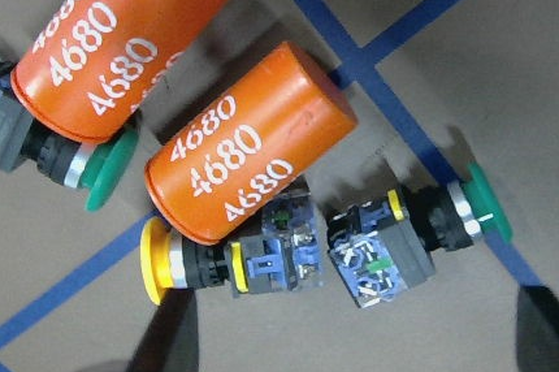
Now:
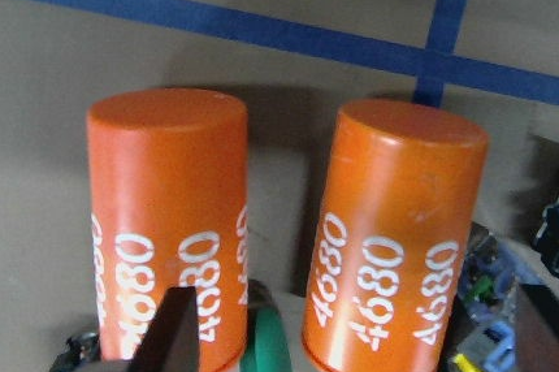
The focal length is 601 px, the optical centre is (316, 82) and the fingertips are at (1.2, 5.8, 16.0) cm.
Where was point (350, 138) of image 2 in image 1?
[281, 60]
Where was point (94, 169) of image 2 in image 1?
out of view
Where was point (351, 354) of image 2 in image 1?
[177, 188]
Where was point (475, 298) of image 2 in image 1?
[271, 220]
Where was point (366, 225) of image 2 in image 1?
[250, 116]
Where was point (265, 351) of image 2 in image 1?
[115, 157]
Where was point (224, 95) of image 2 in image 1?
out of view
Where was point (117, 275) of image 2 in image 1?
[75, 26]
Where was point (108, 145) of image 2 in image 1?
out of view
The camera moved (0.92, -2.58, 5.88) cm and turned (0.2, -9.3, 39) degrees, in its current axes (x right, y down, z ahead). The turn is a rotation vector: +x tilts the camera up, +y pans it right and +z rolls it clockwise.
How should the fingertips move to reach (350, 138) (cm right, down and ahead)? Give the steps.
In image 1: (281, 60)
Lens distortion: small
With the camera's turn undone = (281, 60) rotated by (-0.2, 9.3, -39) degrees = (366, 57)
Disparity in y = 57 - 138 = -81 px
Pixels from centre = 57 - 82 = -25 px
Depth = (focal length * move down - pixels from centre * move ahead) / disparity = (601 * (-2.58) - (-25) * 5.88) / (-81) = (-1550.58 - (-147)) / (-81) = -1403.58 / (-81) = 17.3 cm
Right of the camera = (x - centre x) * depth / focal length = (350 - 316) * 17.3 / 601 = 1.0 cm
Down from the camera = (y - centre y) * depth / focal length = (138 - 82) * 17.3 / 601 = 1.6 cm
From the fingertips = (right, down, depth) - fingertips = (1.0, 1.6, 17.3) - (1.2, 5.8, 16.0) = (-0.2, -4.2, 1.3) cm
Would closing now pinch that exact spot? no
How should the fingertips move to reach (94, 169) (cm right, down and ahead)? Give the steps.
In image 1: out of view, so can't triangulate
Depth: about 16.6 cm
Right of the camera = (x - centre x) * depth / focal length = (94 - 316) * 16.6 / 601 = -6.1 cm
Down from the camera = (y - centre y) * depth / focal length = (169 - 82) * 16.6 / 601 = 2.4 cm
From the fingertips = (right, down, depth) - fingertips = (-6.1, 2.4, 16.6) - (1.2, 5.8, 16.0) = (-7.3, -3.4, 0.6) cm
Would closing now pinch that exact spot? no
